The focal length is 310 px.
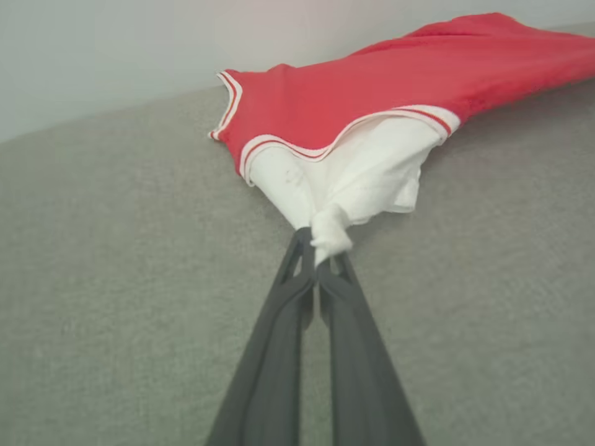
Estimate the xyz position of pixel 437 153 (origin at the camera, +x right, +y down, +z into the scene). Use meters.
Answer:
(0.109, -0.054, 0.223)

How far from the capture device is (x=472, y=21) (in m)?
0.36

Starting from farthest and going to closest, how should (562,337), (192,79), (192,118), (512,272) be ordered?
(192,79)
(192,118)
(512,272)
(562,337)

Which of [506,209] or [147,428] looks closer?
[147,428]

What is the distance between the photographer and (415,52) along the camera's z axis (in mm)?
324

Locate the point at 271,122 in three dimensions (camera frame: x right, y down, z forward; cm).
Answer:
(-2.0, -8.1, 24.7)

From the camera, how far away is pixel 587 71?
21.6 cm

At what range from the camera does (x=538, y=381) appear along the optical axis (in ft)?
0.44

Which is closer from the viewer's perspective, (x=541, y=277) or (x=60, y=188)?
(x=541, y=277)

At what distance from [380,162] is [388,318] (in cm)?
8.4

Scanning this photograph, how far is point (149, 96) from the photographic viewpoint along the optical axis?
506 millimetres

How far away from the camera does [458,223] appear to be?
0.611ft

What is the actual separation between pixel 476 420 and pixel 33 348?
0.24 metres

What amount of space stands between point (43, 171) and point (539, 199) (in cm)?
40.6

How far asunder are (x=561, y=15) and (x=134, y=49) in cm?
78.6

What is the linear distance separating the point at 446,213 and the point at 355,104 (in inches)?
4.80

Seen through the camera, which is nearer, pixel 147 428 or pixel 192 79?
pixel 147 428

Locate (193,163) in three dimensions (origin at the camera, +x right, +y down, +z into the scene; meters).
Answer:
(-0.084, -0.049, 0.258)

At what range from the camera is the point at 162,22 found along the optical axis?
0.43 m

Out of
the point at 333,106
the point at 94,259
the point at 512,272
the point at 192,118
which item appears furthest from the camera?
the point at 192,118

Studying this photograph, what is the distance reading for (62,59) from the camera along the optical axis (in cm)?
44.2

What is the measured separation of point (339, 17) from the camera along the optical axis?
1.522ft

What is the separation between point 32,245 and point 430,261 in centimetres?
27.3
